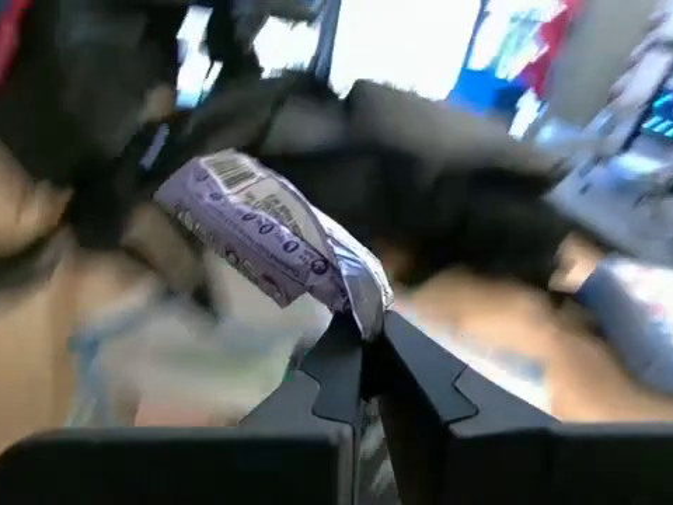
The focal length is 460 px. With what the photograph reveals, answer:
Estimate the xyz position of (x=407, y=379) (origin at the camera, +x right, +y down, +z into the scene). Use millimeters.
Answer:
(12, 21, 75)

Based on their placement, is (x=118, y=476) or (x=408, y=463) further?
(x=408, y=463)

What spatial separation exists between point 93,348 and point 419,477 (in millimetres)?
327

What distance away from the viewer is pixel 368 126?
0.490 meters

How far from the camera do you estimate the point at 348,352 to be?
81 millimetres

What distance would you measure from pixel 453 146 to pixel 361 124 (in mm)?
108

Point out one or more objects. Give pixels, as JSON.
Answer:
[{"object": "barcode", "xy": [232, 171]}]

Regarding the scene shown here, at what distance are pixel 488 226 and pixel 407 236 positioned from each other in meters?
0.086

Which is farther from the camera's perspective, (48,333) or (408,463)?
(48,333)

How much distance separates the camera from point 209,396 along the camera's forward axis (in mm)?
315

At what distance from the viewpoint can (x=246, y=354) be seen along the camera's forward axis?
0.353 metres

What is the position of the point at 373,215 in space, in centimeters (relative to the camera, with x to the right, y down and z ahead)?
(3.5, -3.6, 43.7)

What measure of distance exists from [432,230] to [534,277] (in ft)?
0.497

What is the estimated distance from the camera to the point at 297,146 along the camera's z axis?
1.429ft

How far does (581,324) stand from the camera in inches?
18.17

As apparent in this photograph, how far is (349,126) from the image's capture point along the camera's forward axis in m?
0.467

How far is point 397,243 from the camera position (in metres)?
0.481

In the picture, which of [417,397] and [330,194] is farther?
[330,194]
